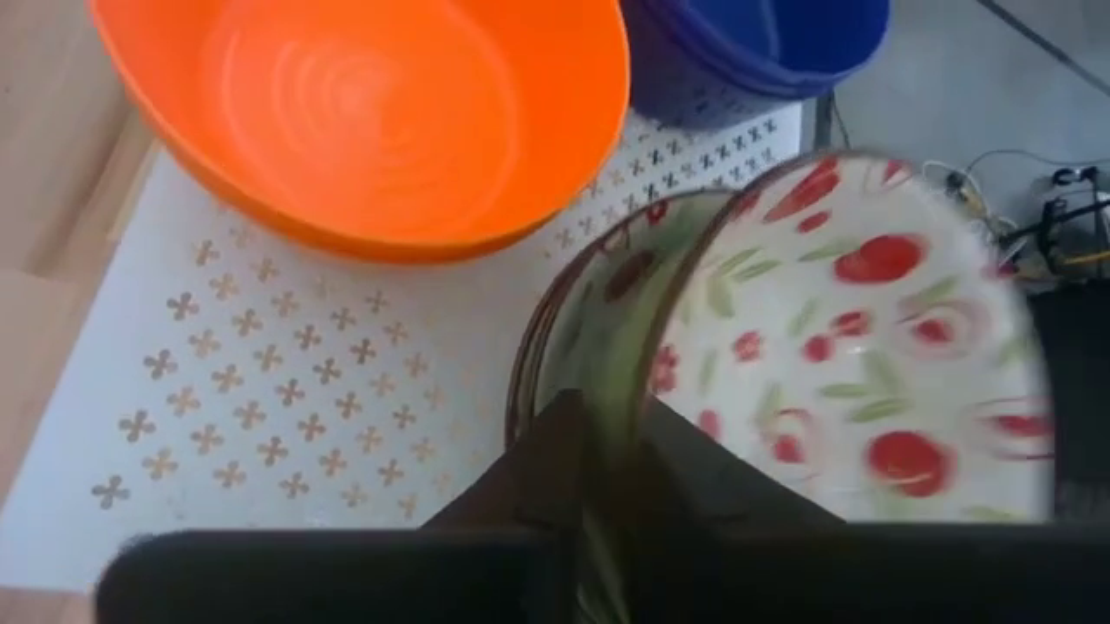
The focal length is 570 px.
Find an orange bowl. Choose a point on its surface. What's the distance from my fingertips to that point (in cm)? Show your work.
Where the fingertips would meet: at (605, 413), depth ≈ 10.9 cm
Orange bowl: at (394, 123), depth ≈ 16.1 cm
Ahead = object depth - fingertip depth = 16.1 - 10.9 = 5.2 cm
Right of the fingertips ≈ -5.5 cm
Down from the fingertips ≈ -7.4 cm
Total distance = √(ahead² + right² + down²) = √(5.2² + (-5.5)² + (-7.4)²) = 10.6 cm
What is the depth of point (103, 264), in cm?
14.1
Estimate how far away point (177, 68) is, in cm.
12.7
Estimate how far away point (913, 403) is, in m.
0.15
